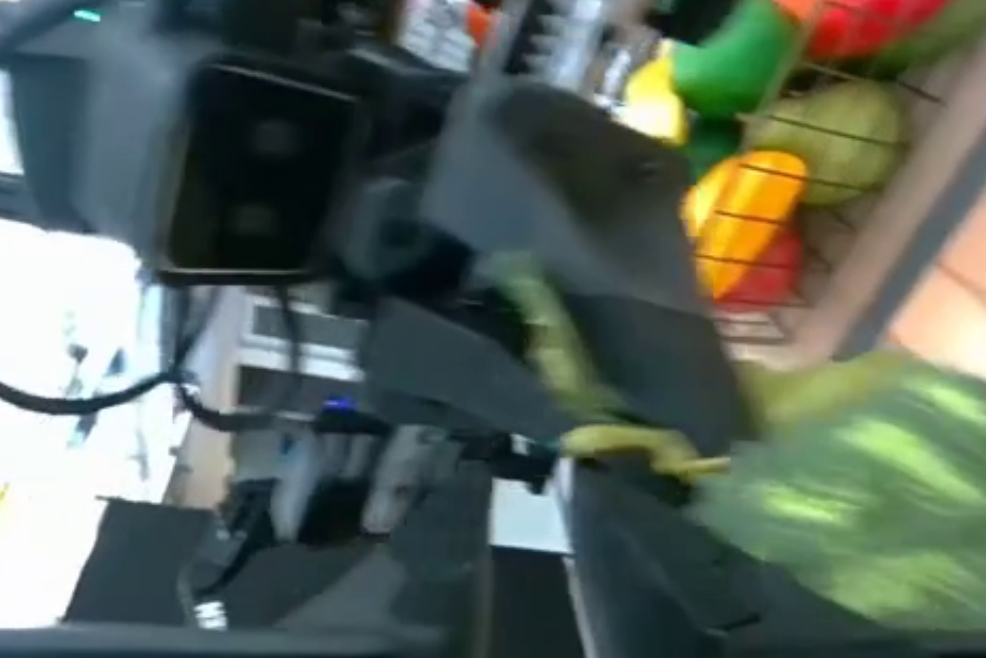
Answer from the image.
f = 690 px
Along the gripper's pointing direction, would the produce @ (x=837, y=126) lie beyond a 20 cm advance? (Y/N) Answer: Y
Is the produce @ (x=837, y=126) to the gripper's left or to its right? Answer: right
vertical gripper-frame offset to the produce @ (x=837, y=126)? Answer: 4.8 cm up
